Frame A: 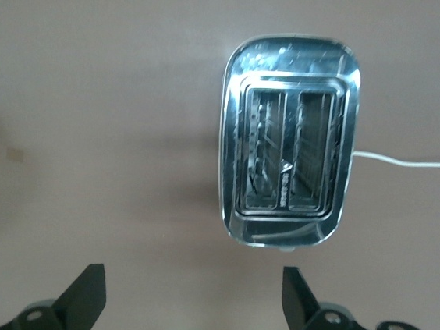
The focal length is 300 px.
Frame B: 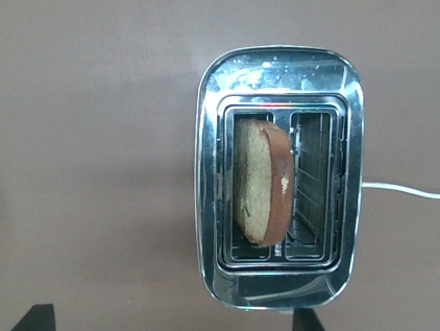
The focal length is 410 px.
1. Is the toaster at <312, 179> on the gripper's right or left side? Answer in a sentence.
To line up with the toaster at <312, 179>, the gripper must shift right.
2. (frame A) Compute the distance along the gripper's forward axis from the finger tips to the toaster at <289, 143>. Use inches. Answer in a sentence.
Moving straight along its axis, the tool tip reaches the level of the toaster at <289, 143> after 7.6 inches.
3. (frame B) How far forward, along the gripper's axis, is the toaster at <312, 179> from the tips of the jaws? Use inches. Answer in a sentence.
For the fingertips to be even with the toaster at <312, 179>, the arm must advance 9.8 inches.
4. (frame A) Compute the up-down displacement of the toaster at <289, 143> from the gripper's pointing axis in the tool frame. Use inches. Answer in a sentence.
In the gripper frame, the vertical correction needed to align with the toaster at <289, 143> is 2.4 inches up.
